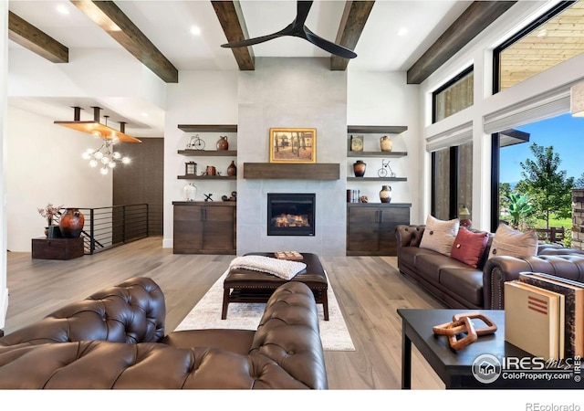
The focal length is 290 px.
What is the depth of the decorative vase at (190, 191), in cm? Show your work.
Edges: (190, 182), (190, 201)
True size ≈ 37.0 cm
Size in the image = 201 - 182 = 19 px
Depth = focal length · true size / size in the image = 290 · 37.0 / 19 = 564.7 cm
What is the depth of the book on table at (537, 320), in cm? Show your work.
Edges: (534, 286), (534, 356)
True size ≈ 25.1 cm
Size in the image = 356 - 286 = 70 px
Depth = focal length · true size / size in the image = 290 · 25.1 / 70 = 104.0 cm
